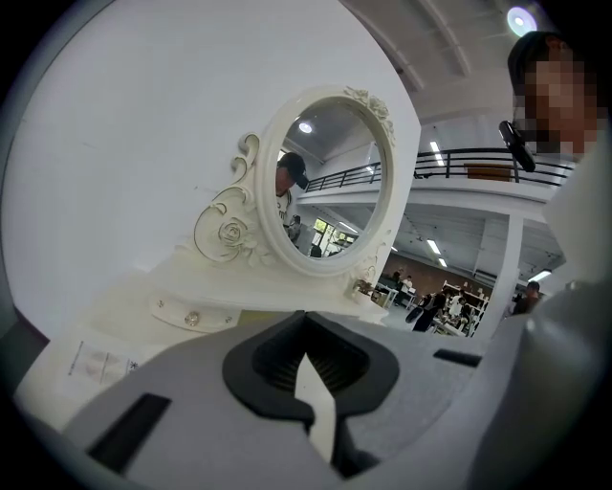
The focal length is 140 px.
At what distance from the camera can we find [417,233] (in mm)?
3384

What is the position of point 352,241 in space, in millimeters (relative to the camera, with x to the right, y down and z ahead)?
(183, -7, 524)

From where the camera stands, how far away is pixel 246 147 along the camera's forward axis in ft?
0.89

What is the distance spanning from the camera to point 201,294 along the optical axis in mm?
207

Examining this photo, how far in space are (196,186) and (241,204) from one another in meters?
0.11

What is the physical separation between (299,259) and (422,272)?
5.53 metres

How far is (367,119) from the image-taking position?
40.2 centimetres

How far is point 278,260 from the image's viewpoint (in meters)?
0.37

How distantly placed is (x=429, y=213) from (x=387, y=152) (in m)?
2.84

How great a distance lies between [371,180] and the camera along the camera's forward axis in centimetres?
51.4

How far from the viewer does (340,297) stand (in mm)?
505

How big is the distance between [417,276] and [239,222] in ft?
18.80

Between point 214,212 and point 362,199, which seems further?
point 362,199

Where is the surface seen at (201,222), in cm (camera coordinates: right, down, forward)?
(-21.8, -4.5, 26.8)

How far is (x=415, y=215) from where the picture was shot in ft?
9.20

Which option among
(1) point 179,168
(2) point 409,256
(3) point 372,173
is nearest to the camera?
(1) point 179,168

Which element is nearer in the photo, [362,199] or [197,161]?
[197,161]

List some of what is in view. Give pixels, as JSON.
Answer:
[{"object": "oval mirror", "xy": [325, 181]}]
